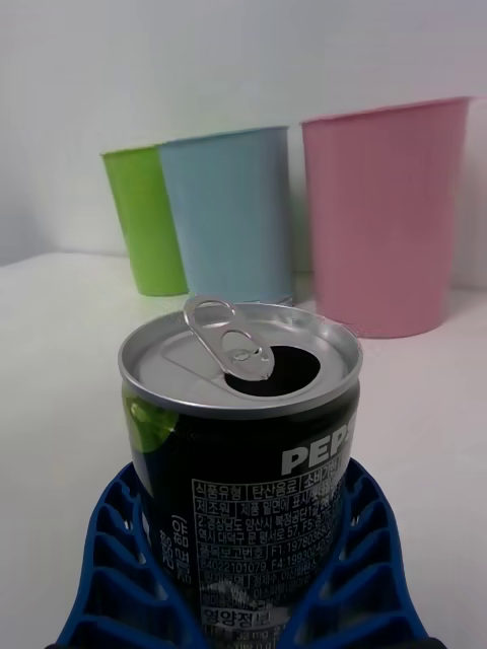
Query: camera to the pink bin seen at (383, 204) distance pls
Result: ~36.0 cm
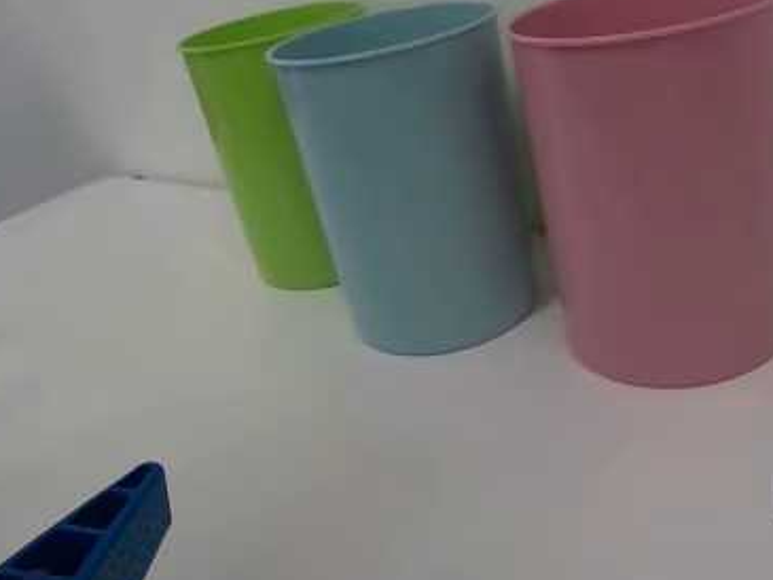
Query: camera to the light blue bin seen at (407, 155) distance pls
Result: ~53.6 cm
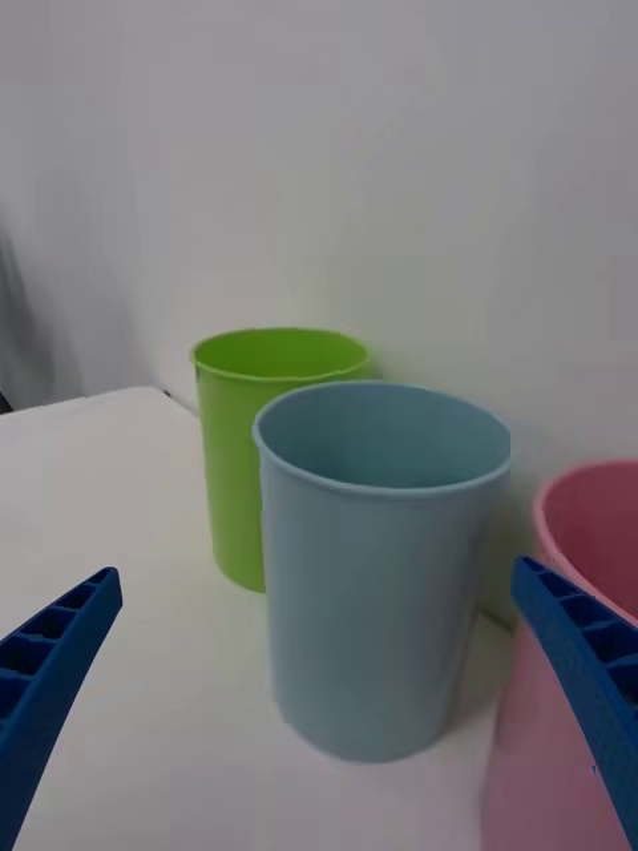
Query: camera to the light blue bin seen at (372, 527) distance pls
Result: ~26.8 cm
